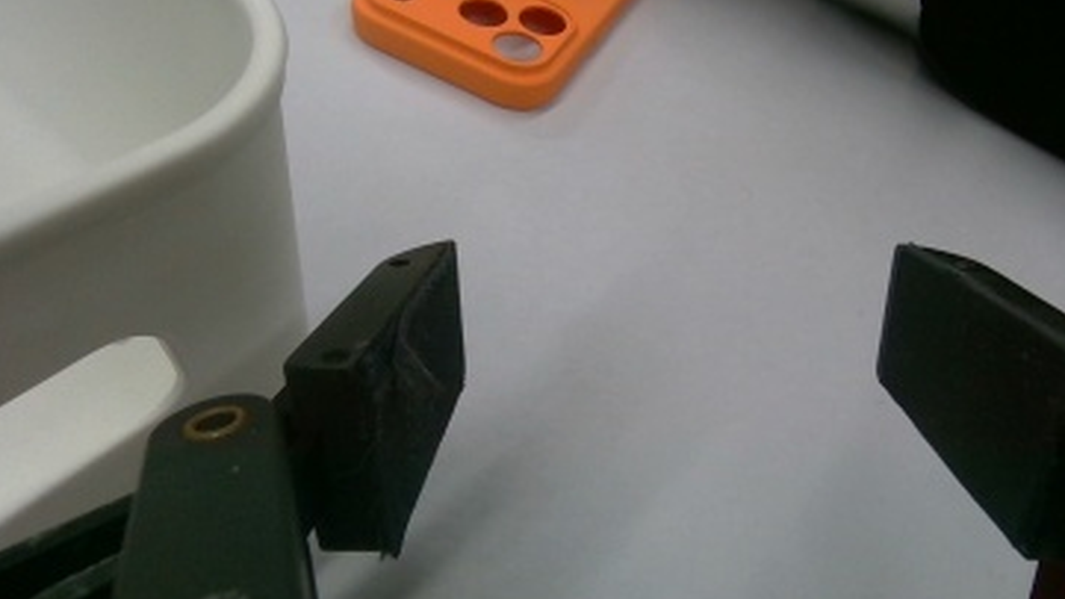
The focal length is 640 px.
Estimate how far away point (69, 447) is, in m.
0.13
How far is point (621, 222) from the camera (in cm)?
19.8
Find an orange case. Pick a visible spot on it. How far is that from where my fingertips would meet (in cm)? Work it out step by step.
Where the fingertips would meet: at (664, 288), depth ~ 11.2 cm
Orange case: at (491, 7), depth ~ 22.7 cm
Forward = object depth - fingertip depth = 22.7 - 11.2 = 11.5 cm
Right of the fingertips ~ -5.1 cm
Down from the fingertips ~ -9.8 cm
Total distance = sqrt(forward**2 + right**2 + down**2) = sqrt(11.5**2 + (-5.1)**2 + (-9.8)**2) = 15.9 cm
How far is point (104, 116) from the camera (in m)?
0.13
